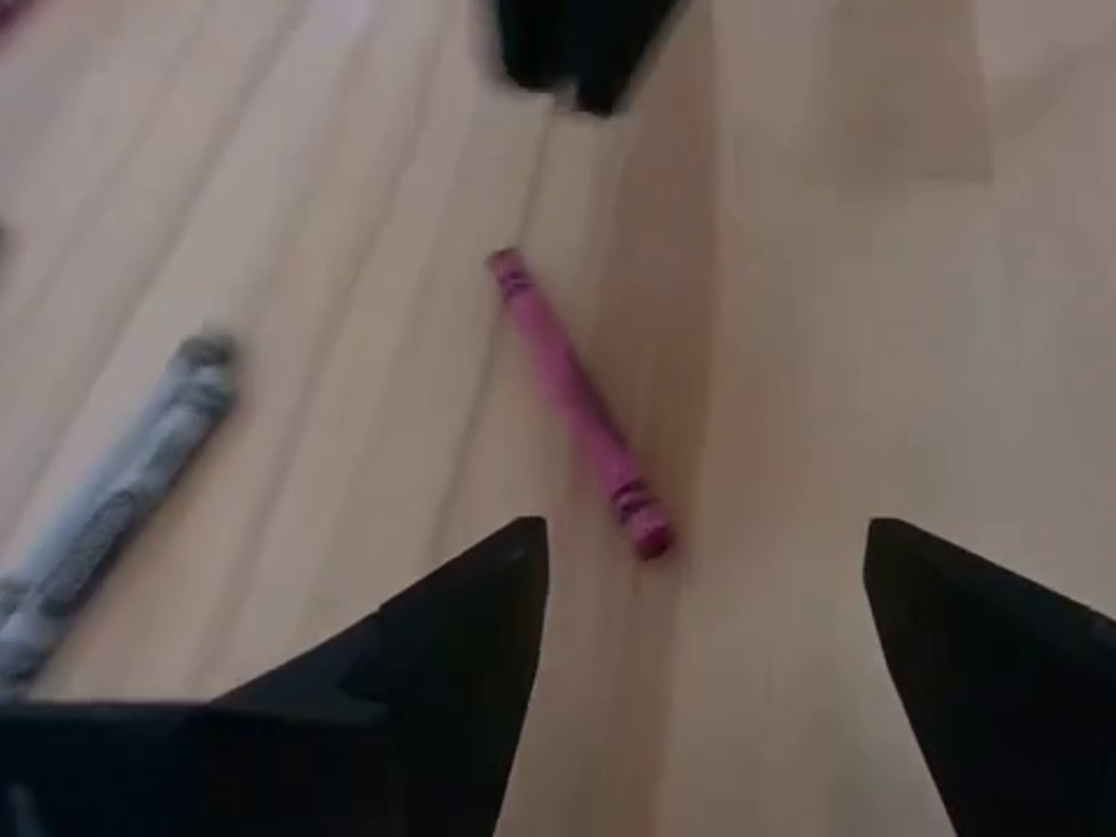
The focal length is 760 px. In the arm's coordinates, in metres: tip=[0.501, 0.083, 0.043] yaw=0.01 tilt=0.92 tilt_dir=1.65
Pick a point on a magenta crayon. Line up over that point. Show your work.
Magenta crayon: at (563, 375)
Going straight down, the gripper lands at: (727, 634)
Error right in the image ≈ -0.032 m
Error up in the image ≈ 0.056 m
Image right, in the arm's axes = (cos(yaw), sin(yaw)) = (cos(0.01), sin(0.01)) = (1.000, 0.010)
Image up, in the arm's axes = (-sin(yaw), cos(yaw)) = (-0.010, 1.000)
Move = error right · image right + error up · image up = -0.032 · (1.000, 0.010) + 0.056 · (-0.010, 1.000) = (-0.033, 0.056) m
New position = tip + move = (0.501, 0.083) + (-0.033, 0.056) = (0.468, 0.139) m
Length of the move = √((-0.033)² + 0.056²) = 0.065 m
Already lined up (within 0.02 m)? 0.065 ≥ 0.02, so no
